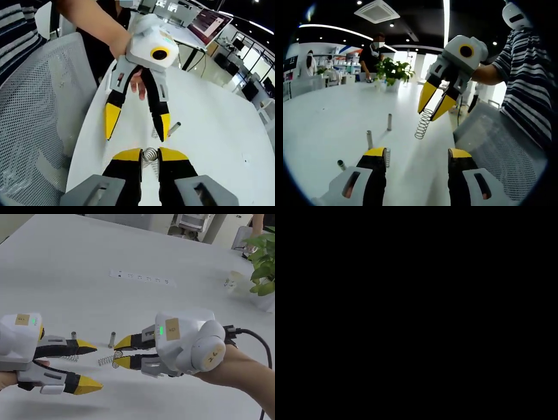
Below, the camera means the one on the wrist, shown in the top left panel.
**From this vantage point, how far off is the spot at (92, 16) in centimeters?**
19 centimetres

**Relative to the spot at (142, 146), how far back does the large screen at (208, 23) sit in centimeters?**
23 centimetres

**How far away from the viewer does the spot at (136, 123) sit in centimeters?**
30 centimetres

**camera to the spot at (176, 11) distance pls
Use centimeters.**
358 centimetres

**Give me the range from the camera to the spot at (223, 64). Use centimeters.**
354 centimetres

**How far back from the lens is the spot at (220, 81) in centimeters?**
278 centimetres

